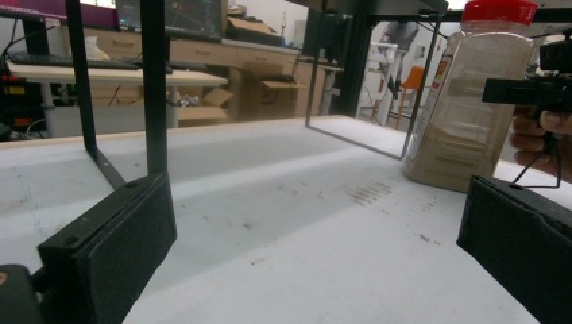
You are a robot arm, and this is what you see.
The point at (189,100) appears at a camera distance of 174 centimetres.
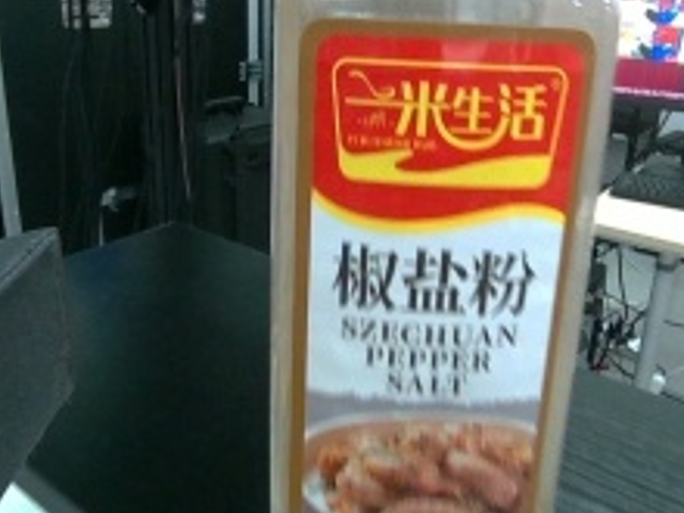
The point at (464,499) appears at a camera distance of 15 centimetres.
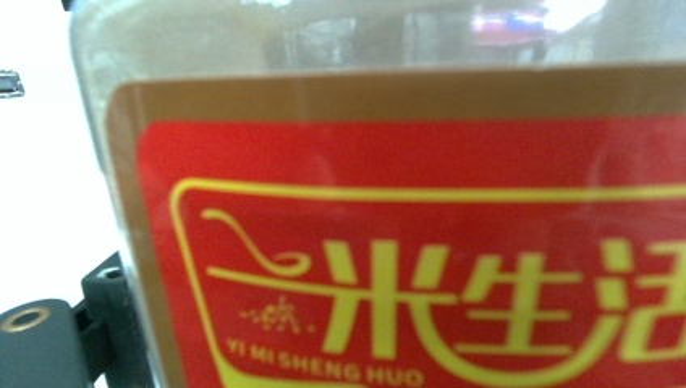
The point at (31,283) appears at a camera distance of 28 centimetres.
